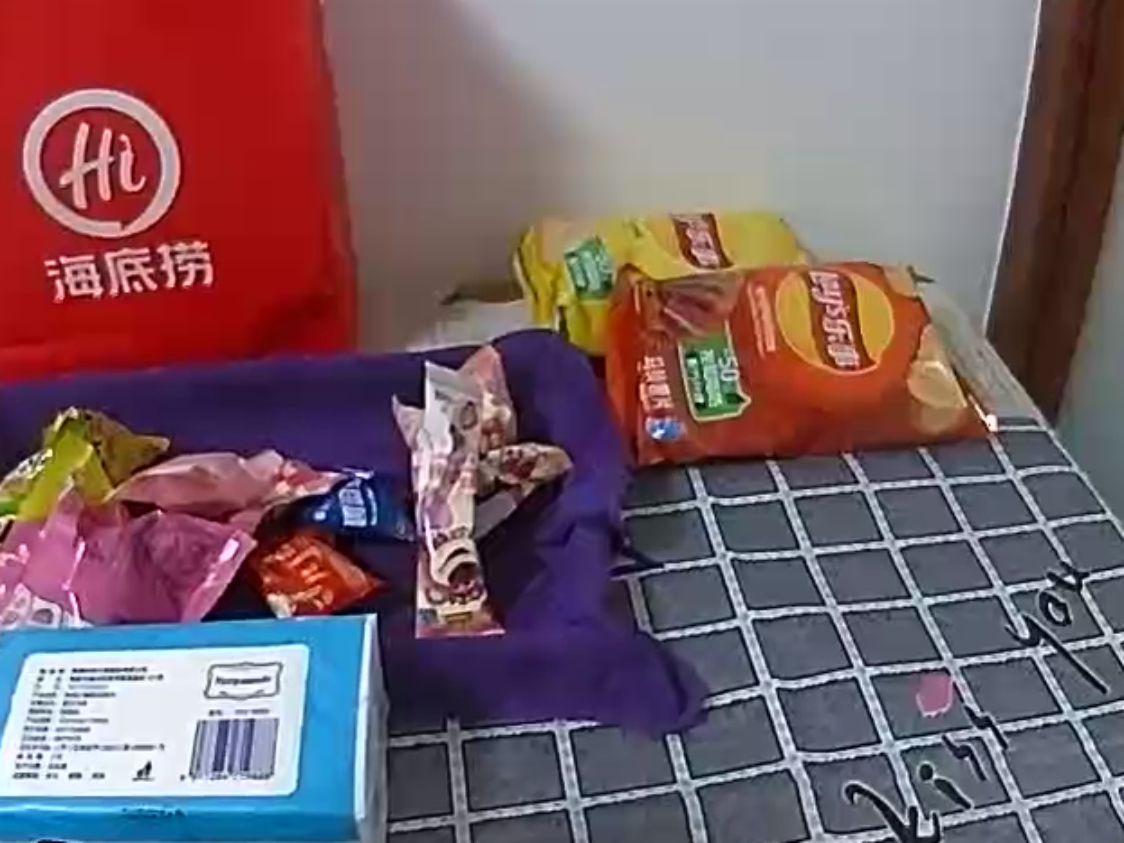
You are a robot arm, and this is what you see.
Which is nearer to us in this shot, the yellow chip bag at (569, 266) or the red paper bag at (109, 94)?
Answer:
The red paper bag
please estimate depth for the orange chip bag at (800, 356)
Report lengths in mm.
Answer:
546 mm
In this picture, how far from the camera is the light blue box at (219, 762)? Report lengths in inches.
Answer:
13.9 in
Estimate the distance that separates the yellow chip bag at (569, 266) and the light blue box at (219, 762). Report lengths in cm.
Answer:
35.6 cm
